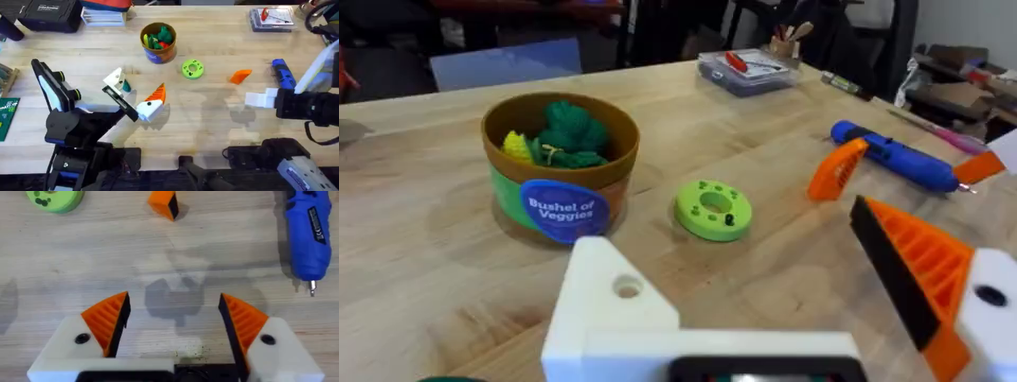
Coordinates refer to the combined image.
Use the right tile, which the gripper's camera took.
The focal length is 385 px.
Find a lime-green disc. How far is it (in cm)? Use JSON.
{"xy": [712, 208], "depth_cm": 45.0}
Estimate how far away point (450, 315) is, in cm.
29.0
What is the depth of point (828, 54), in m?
1.631
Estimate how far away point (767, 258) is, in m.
0.411
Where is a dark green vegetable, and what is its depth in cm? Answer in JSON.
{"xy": [574, 130], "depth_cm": 36.7}
